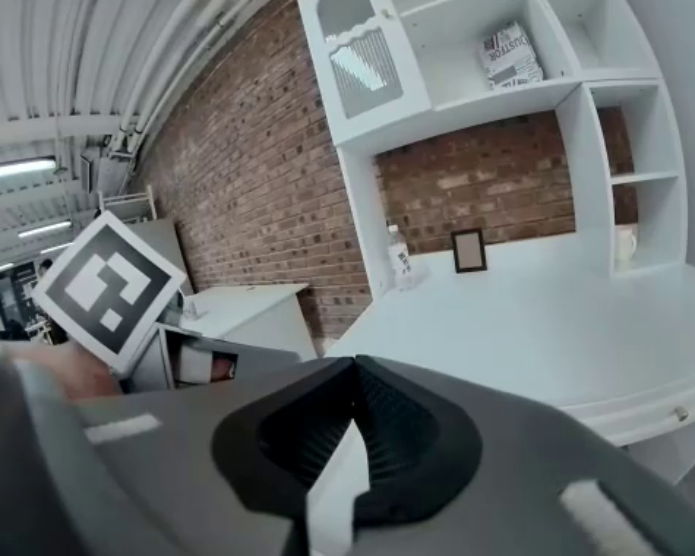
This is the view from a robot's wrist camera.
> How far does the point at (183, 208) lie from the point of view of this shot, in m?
1.741 meters
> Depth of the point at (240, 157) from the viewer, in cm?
117.5 centimeters
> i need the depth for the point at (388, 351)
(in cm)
45.3 centimeters
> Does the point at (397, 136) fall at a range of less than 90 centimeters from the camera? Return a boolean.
true
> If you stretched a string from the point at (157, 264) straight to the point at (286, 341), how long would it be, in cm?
105.8 centimeters
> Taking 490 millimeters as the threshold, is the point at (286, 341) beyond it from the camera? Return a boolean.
true
